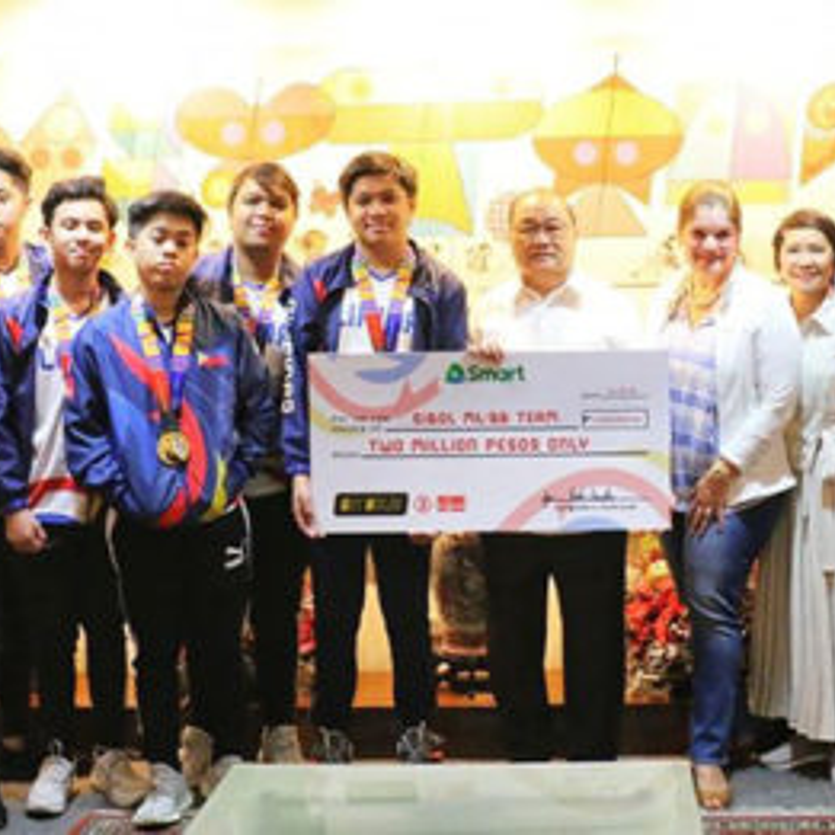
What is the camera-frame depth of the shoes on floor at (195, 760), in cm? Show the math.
Edges: (196, 726), (198, 794)
True span across the view ≈ 17.8 cm
Span in the image = √((198 - 196)² + (794 - 726)²) = 68 px
Focal length ≈ 1530 px
Depth = focal length · true span / span in the image = 1530 · 17.8 / 68 = 400.5 cm
